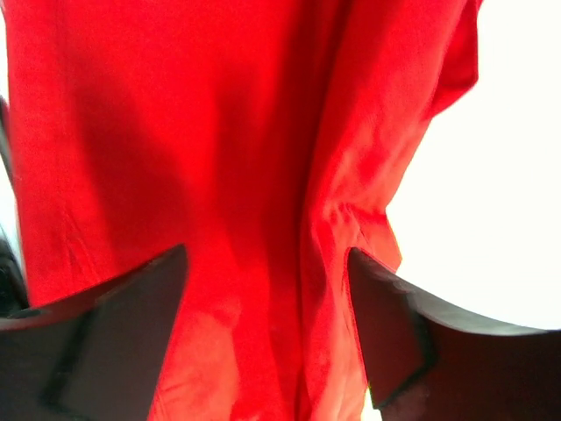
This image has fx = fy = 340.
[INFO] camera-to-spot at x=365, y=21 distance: 15.0 cm
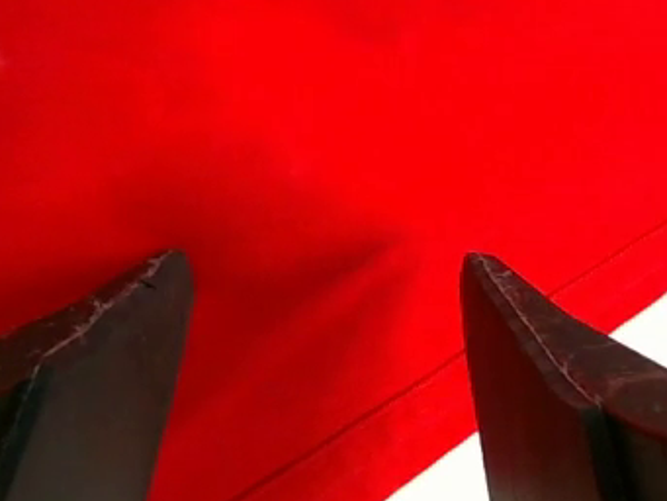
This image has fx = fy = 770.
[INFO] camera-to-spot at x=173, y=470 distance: 17.2 cm
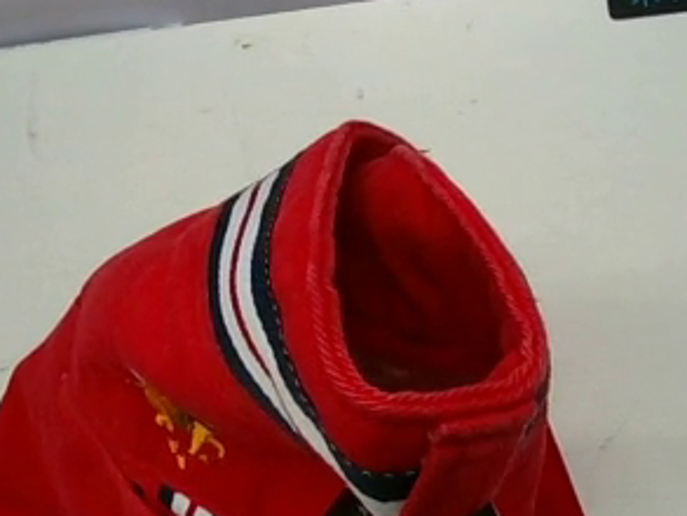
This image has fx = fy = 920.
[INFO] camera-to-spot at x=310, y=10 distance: 57.0 cm
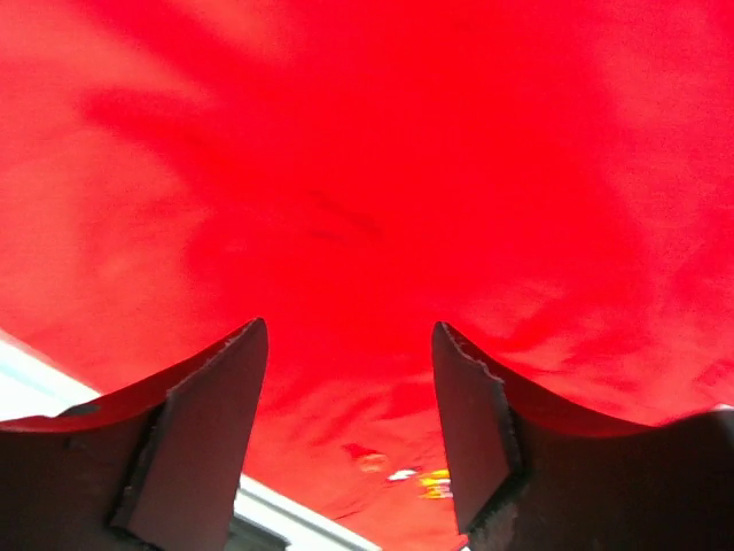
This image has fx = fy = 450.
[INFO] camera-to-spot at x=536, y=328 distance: 22.5 cm
